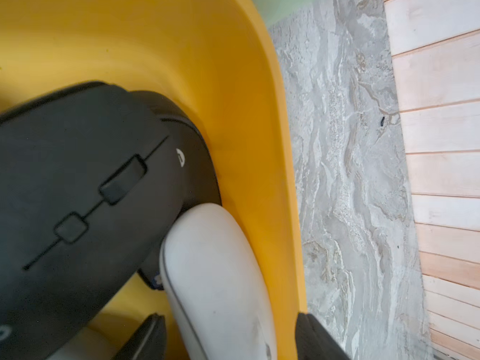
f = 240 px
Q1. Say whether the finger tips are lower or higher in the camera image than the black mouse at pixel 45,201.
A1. Lower.

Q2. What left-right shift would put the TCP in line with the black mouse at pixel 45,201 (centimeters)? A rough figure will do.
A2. Left by 5 cm.

